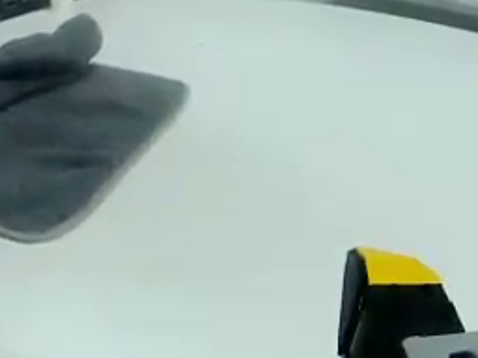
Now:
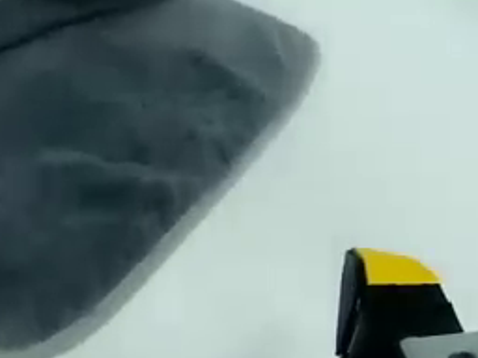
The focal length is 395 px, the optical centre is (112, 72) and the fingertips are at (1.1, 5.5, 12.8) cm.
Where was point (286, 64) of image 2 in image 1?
[167, 99]
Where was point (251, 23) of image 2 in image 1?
[144, 81]
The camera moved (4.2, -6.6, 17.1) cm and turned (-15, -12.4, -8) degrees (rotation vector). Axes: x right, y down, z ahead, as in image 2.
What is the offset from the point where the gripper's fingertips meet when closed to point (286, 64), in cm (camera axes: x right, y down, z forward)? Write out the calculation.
Same point in image 1: (167, 99)
Lens distortion: significant, but it mostly cancels in the depth
Without the rotation = (167, 99) rotated by (15, 12.4, 8) degrees = (263, 7)
Shift in y = 7 - 64 = -57 px
Pixels from centre = 7 - 72 = -65 px
Depth = (focal length * move down - pixels from centre * move ahead) / shift = (395 * (-6.6) - (-65) * 17.1) / (-57) = (-2607 - (-1111.5)) / (-57) = -1495.5 / (-57) = 26.2 cm
Right of the camera ~ 12.4 cm
Down from the camera ~ -0.6 cm
Offset = (right, down, depth) - fingertips = (12.4, -0.6, 26.2) - (1.1, 5.5, 12.8) = (11.3, -6.1, 13.4) cm
Would closing now pinch that exact spot? no
